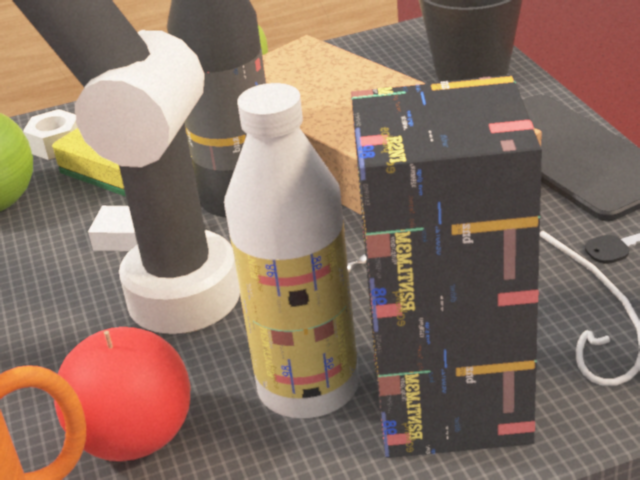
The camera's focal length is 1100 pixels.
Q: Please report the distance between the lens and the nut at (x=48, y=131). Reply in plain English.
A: Around 86.8 centimeters.
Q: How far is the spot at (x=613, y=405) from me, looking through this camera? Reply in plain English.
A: The spot at (x=613, y=405) sits about 59.8 centimeters away.
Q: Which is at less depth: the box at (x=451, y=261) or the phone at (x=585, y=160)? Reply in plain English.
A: Pretty sure it's the box.
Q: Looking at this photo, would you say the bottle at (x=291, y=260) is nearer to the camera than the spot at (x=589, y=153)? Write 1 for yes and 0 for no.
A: 1
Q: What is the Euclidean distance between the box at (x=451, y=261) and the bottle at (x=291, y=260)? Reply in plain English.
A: Best guess: 8.6 centimeters.
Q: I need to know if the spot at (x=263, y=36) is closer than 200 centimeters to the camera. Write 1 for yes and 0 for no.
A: 1
